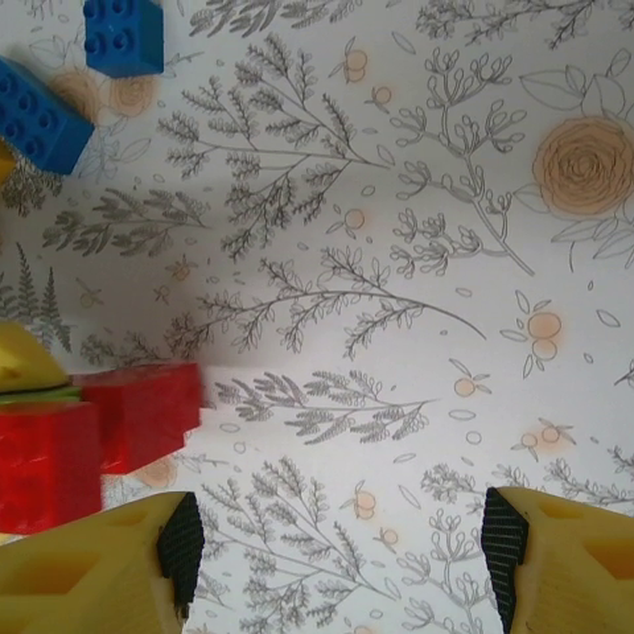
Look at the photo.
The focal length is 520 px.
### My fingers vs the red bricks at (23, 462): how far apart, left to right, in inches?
Left by 3.3 in

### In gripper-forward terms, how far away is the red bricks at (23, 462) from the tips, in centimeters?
3.6 cm

